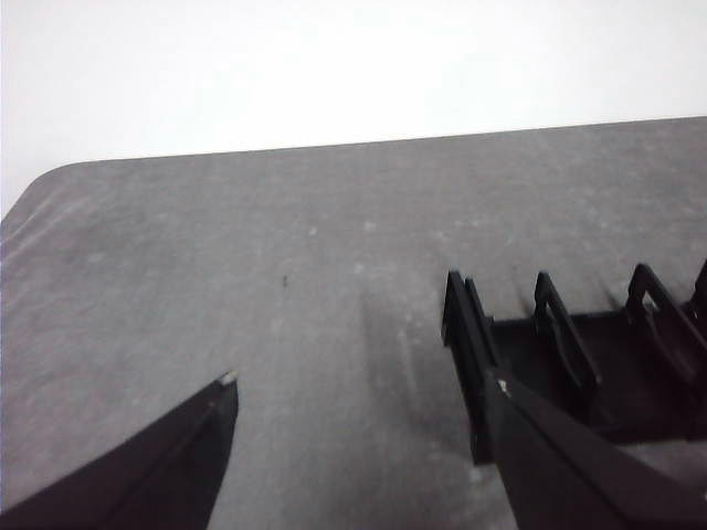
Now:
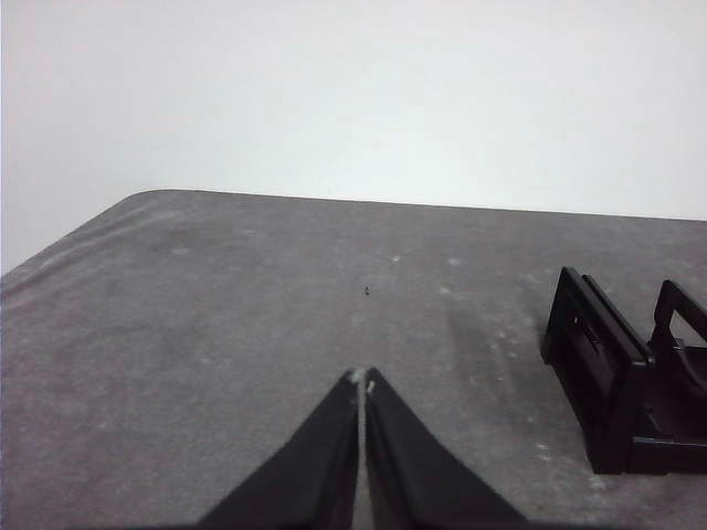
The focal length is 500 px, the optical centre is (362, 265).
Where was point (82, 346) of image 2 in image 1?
[20, 403]
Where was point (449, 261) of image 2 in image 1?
[364, 225]
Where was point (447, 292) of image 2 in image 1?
[361, 269]
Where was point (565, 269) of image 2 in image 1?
[450, 273]
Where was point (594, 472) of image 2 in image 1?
[474, 464]
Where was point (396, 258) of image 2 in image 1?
[313, 231]
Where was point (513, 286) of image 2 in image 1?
[423, 251]
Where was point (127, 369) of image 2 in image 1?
[66, 424]
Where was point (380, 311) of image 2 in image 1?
[297, 308]
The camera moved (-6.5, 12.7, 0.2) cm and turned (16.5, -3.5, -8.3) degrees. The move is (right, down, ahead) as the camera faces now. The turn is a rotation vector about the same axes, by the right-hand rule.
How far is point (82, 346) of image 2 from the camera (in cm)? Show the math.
Match in image 1: (20, 403)
Lens distortion: small
Corrected for the turn = (20, 403) rotated by (-16.5, 3.5, 8.3) degrees = (0, 510)
Parallax in y = 510 - 346 = 164 px
Pixels from centre = 510 - 265 = 245 px
Depth = (focal length · move down - pixels from centre · move ahead) / parallax = (500 · 12.7 - 245 · 0.2) / 164 = (6350 - 49) / 164 = 6301 / 164 = 38.4 cm
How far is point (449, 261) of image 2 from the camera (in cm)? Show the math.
Match in image 1: (364, 225)
Lens distortion: small
Corrected for the turn = (364, 225) rotated by (-16.5, 3.5, 8.3) degrees = (390, 373)
Parallax in y = 373 - 261 = 112 px
Pixels from centre = 373 - 265 = 108 px
Depth = (focal length · move down - pixels from centre · move ahead) / parallax = (500 · 12.7 - 108 · 0.2) / 112 = (6350 - 21.6) / 112 = 6328.4 / 112 = 56.5 cm
